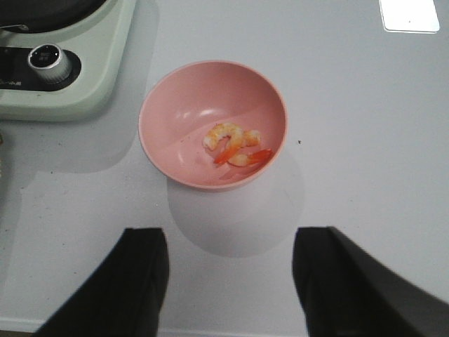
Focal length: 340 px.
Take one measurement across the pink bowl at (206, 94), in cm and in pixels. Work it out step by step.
Physical size ≈ 13.2 cm
Opposite edges: (139, 125), (286, 125)
Size in the image = 286 − 139 = 147 px
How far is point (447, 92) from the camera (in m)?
0.390
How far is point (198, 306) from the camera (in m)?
0.300
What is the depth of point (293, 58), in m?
0.415
